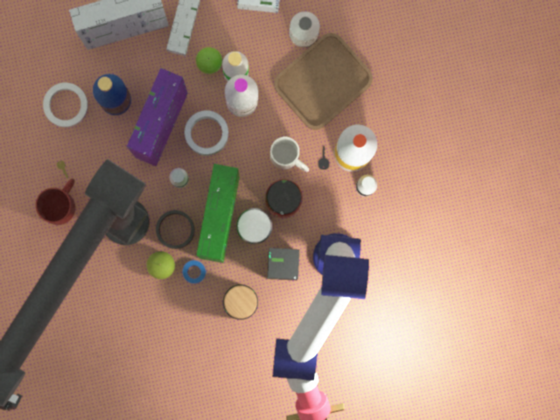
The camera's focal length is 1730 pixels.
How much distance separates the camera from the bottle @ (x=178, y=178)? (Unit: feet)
13.3 feet
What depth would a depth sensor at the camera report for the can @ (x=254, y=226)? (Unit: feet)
13.5 feet
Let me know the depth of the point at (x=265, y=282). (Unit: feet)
13.6 feet
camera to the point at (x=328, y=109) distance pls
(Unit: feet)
13.6 feet
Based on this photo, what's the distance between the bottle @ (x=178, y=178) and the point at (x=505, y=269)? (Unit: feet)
2.7 feet
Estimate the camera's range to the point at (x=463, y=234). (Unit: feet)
13.6 feet
